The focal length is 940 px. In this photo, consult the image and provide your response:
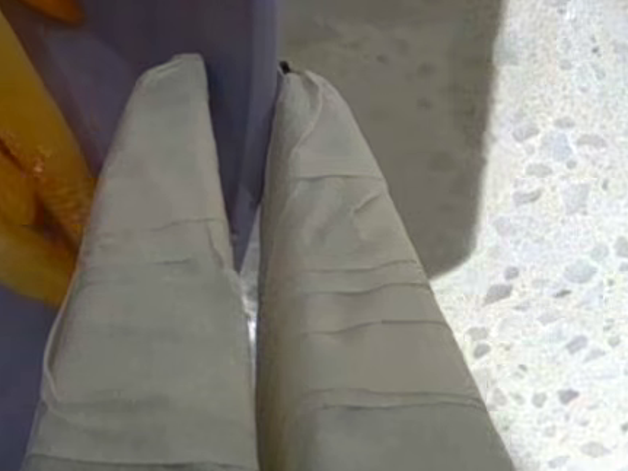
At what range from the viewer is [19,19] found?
0.121 meters

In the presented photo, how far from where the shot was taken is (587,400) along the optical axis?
168 mm

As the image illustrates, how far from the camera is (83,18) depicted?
0.402ft

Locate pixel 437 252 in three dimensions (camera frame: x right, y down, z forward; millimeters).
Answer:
(18, 2, 149)

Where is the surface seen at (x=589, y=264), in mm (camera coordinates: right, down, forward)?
(41, 4, 154)

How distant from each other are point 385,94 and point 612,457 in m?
0.081

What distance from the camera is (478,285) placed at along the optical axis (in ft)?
0.502

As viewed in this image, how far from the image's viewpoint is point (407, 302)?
0.096m

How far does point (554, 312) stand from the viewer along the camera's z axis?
6.23 inches

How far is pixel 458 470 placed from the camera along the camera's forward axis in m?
0.082

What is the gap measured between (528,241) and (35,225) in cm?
7.4

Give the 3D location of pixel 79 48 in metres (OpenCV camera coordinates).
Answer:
(-0.032, -0.026, 0.124)

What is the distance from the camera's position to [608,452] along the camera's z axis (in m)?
0.175

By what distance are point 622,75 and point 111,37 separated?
72 millimetres

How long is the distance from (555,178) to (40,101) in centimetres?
7.6

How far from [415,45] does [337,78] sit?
0.038 ft

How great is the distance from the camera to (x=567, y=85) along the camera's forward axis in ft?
0.455

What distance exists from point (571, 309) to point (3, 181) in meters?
0.091
